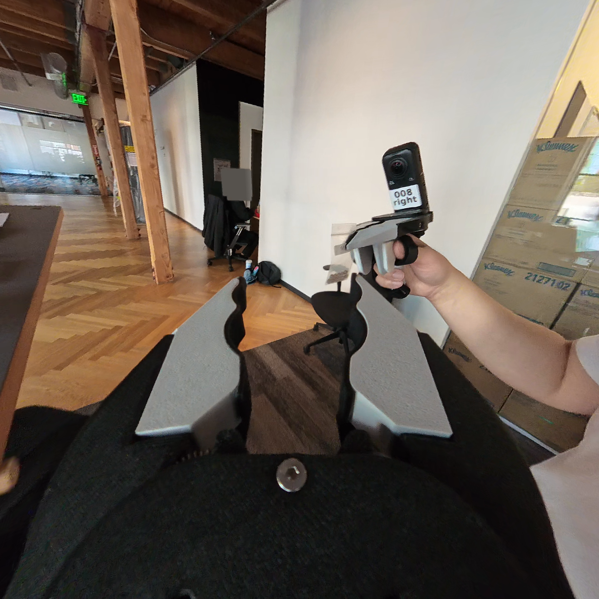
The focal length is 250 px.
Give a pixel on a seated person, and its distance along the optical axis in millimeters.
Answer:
[236, 220], 3663 millimeters

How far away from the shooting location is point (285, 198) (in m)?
3.094

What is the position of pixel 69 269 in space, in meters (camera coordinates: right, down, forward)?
(-2.937, -0.380, 3.208)

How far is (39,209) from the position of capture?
35.60 inches

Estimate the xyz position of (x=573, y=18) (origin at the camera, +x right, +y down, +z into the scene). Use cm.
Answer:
(127.2, -130.1, 116.5)

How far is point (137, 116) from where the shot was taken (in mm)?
2375

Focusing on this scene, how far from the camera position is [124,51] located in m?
2.161

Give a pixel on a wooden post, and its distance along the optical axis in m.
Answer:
(139, 146), 2.476 m

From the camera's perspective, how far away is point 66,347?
6.331ft

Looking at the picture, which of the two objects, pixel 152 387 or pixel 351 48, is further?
pixel 351 48

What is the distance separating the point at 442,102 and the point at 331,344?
1.955 meters

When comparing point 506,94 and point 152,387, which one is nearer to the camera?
point 152,387

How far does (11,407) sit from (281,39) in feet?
12.095

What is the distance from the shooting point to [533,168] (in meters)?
1.391

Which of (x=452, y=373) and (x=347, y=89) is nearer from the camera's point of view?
(x=452, y=373)

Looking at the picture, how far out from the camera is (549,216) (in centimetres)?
138.8

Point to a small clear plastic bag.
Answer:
[339,269]

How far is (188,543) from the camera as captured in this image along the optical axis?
42 millimetres

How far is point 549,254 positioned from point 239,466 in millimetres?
1998

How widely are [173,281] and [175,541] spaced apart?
3582 mm
